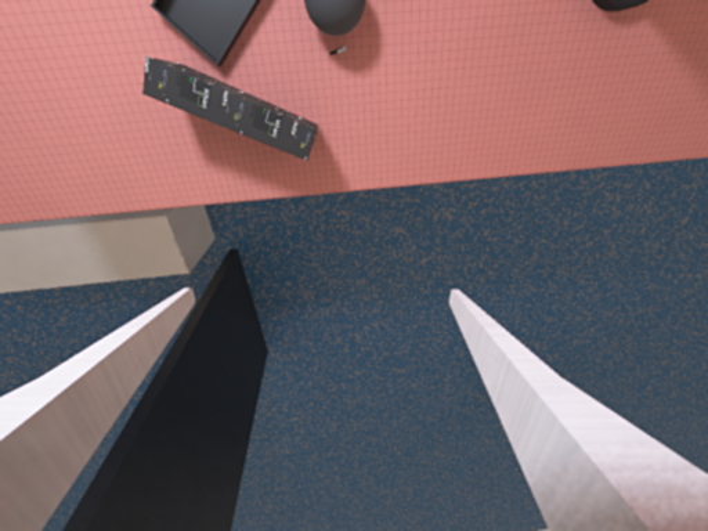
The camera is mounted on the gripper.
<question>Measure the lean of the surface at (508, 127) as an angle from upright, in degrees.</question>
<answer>Approx. 90°</answer>
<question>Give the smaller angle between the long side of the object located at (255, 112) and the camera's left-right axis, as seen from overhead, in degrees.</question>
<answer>Approx. 23°</answer>
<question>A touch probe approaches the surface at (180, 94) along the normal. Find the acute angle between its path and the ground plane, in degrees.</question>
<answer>Approx. 90°</answer>
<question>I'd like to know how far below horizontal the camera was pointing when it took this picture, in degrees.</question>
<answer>Approx. 59°</answer>
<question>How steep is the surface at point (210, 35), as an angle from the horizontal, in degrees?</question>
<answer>Approx. 0°</answer>
